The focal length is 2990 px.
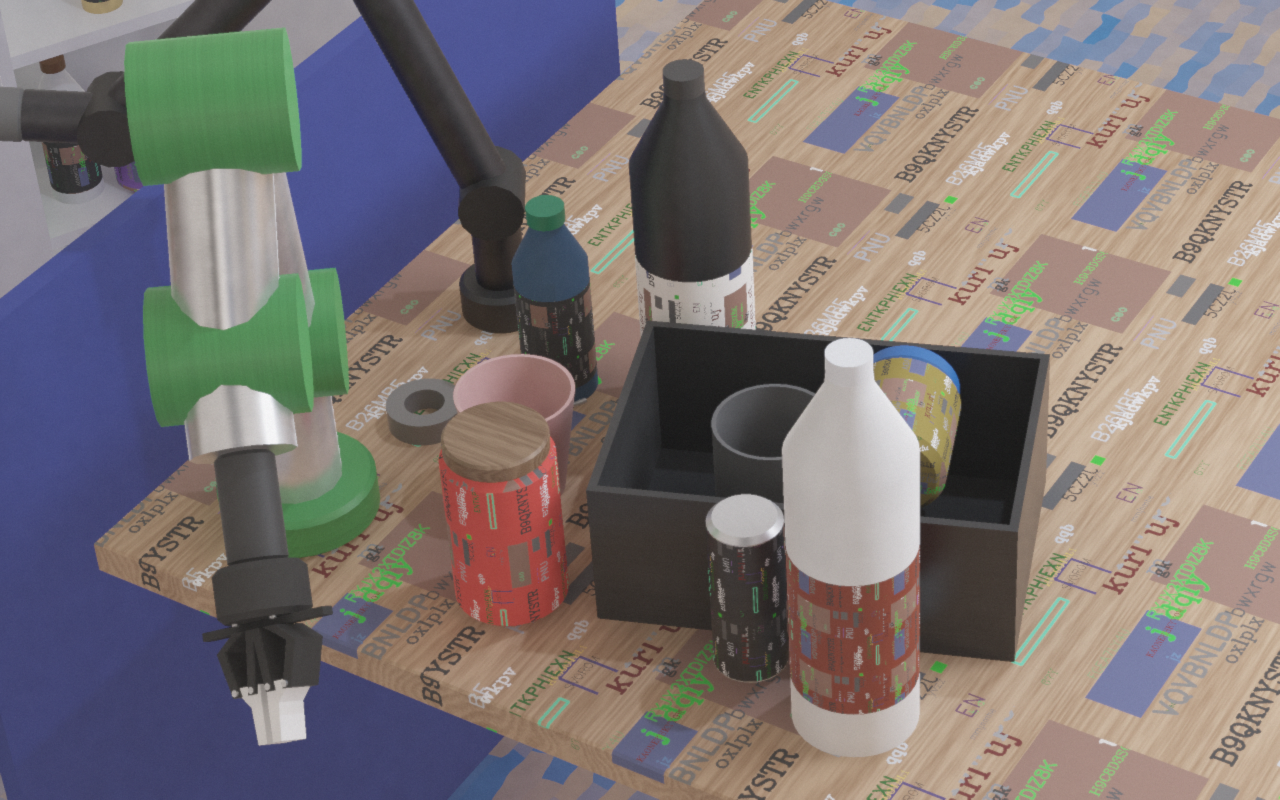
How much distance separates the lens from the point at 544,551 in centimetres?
211.7

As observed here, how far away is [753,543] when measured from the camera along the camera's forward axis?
2.010 m

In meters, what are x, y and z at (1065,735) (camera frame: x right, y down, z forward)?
(0.289, 0.228, 2.034)

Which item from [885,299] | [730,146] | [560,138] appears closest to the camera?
[730,146]

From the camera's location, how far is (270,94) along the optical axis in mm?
1865

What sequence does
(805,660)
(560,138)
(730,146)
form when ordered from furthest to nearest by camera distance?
(560,138), (730,146), (805,660)

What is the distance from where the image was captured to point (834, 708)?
2.005 metres

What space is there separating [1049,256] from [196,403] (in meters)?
0.828

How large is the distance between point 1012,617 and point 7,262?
1.808 metres

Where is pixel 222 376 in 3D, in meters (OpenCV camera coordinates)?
(-0.270, -0.015, 1.936)

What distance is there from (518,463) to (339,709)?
3.029 feet

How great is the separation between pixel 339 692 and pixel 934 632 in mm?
969

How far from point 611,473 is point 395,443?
0.263 metres

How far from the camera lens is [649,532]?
2092mm

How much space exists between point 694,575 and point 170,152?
49.3cm

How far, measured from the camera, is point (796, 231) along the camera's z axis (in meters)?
2.522

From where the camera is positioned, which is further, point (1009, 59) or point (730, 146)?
point (1009, 59)

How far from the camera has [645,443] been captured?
2237 mm

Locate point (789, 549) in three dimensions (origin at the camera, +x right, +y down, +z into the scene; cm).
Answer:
(9.8, 9.8, 195.5)

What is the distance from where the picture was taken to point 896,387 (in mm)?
2114

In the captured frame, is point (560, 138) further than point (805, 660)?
Yes

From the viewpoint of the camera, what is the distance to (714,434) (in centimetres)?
215.5
